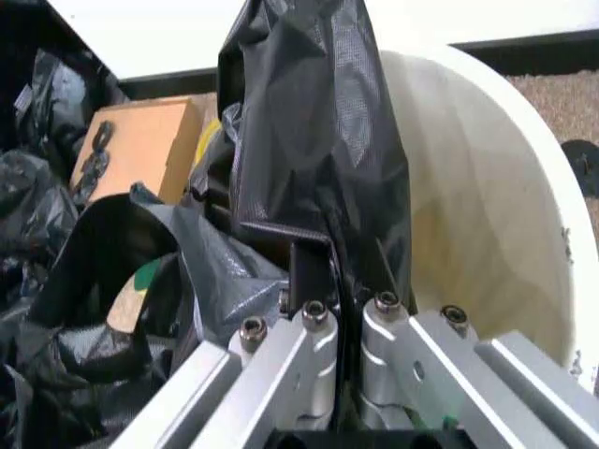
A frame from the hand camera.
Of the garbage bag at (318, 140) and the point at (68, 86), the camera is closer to the garbage bag at (318, 140).
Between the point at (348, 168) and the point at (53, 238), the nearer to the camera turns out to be the point at (348, 168).
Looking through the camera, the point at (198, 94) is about 70.4cm away.
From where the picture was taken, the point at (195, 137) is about 64.6cm away.
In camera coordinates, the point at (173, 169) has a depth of 60.4cm.
